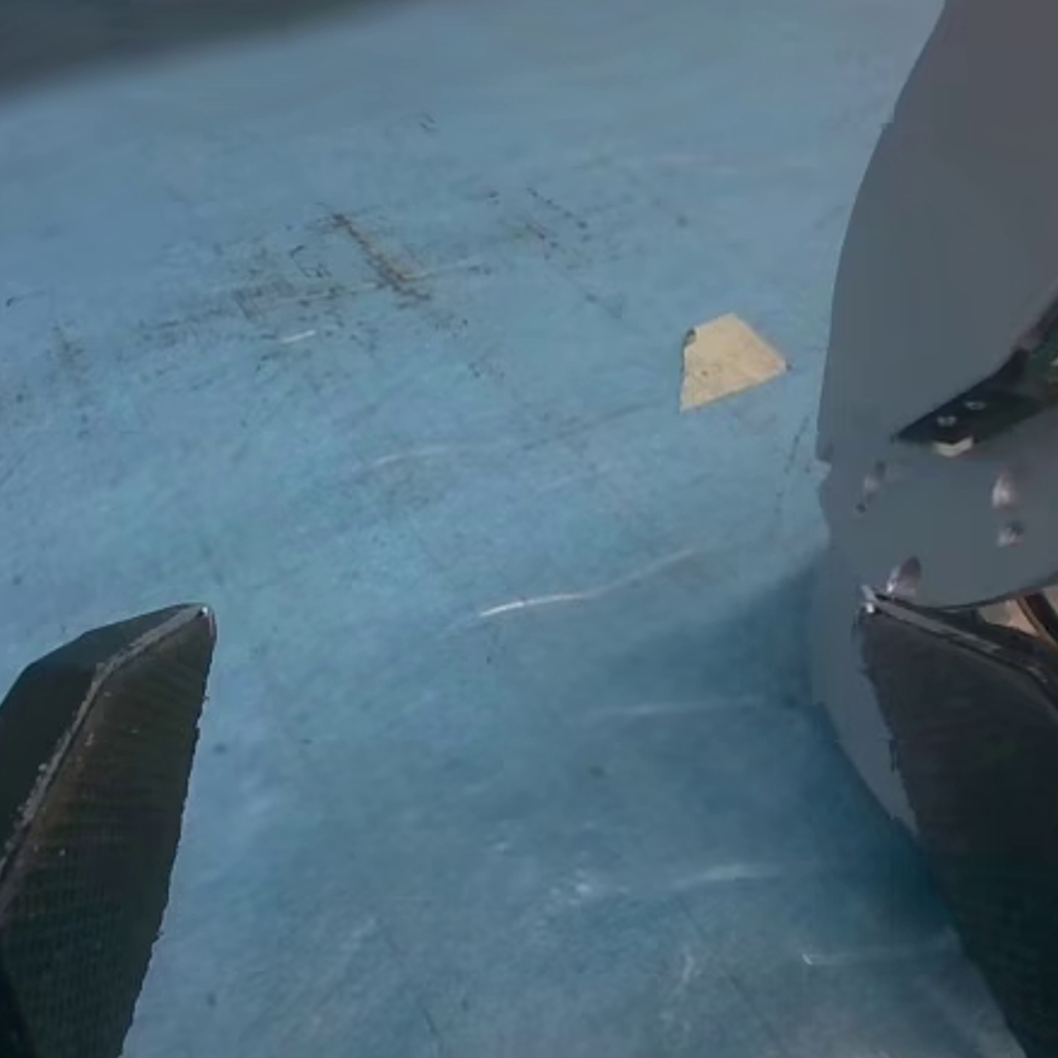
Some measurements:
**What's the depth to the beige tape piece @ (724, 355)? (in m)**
0.22

